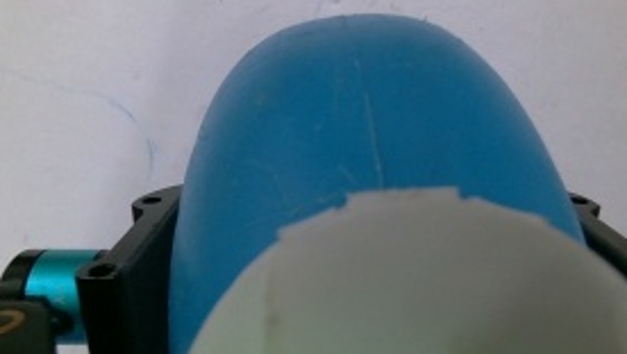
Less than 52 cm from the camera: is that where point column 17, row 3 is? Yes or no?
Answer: yes
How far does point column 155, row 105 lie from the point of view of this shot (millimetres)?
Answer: 230
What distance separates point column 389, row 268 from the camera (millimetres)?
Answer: 64
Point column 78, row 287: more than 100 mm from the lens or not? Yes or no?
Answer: no
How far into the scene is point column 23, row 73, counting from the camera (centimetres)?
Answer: 24
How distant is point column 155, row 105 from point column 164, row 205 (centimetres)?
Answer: 13
